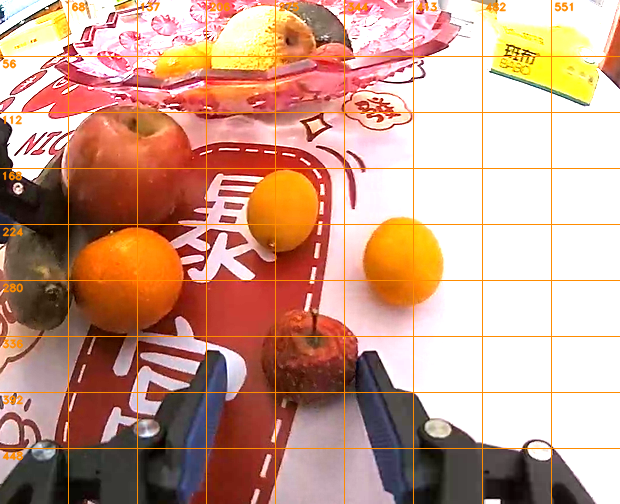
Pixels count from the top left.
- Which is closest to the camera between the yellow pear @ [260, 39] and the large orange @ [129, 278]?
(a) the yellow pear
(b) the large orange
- (b) the large orange
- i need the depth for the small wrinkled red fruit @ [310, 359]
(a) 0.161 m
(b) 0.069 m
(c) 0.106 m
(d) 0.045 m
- (c) 0.106 m
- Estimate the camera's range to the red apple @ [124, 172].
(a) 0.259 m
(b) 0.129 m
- (b) 0.129 m
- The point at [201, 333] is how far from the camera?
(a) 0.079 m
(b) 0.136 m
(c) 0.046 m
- (b) 0.136 m
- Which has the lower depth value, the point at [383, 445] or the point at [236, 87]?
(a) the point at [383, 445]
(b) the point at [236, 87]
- (a) the point at [383, 445]
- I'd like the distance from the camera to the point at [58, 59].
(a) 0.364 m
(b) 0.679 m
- (a) 0.364 m
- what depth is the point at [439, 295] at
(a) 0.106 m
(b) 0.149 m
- (b) 0.149 m
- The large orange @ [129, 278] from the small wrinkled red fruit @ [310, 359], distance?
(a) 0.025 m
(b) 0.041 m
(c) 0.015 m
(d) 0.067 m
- (d) 0.067 m
